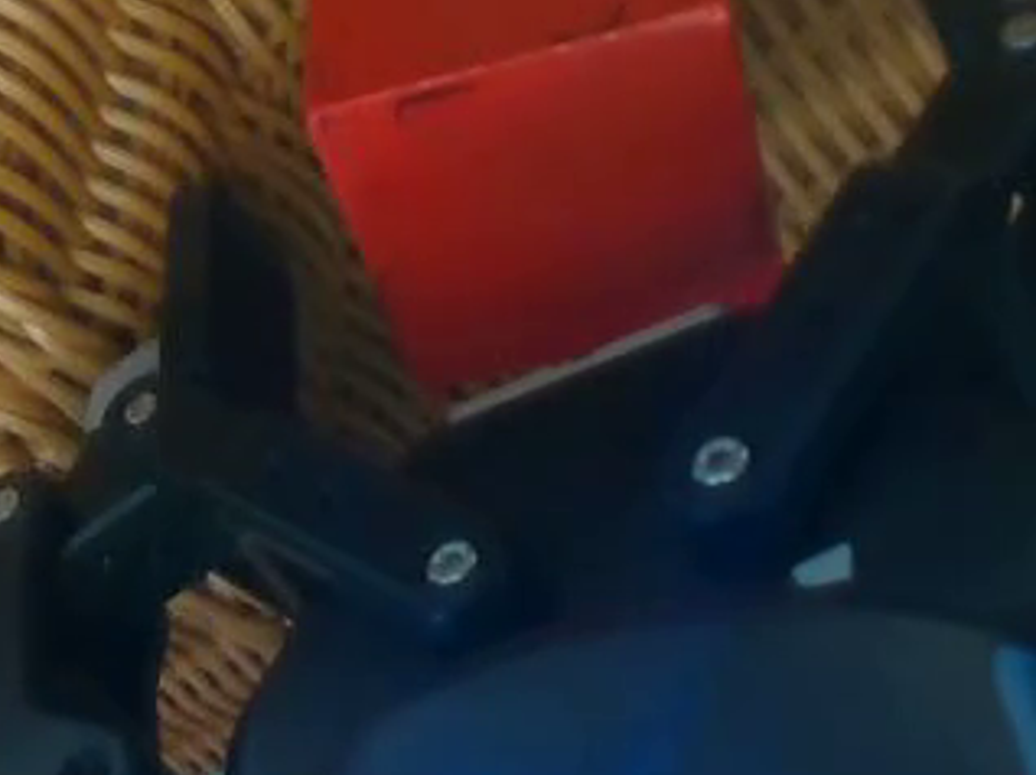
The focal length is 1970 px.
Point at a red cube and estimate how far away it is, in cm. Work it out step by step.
Pixel: (526, 89)
Opposite edges: (316, 142), (736, 46)
Span in pixels = sqrt((736 - 316)^2 + (142 - 46)^2) = 431 px
Physical span ≈ 4.9 cm
Depth = focal length * physical span / span in pixels = 1970 * 4.9 / 431 = 22.4 cm
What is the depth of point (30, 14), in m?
0.260
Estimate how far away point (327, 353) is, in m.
0.298
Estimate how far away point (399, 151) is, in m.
0.231
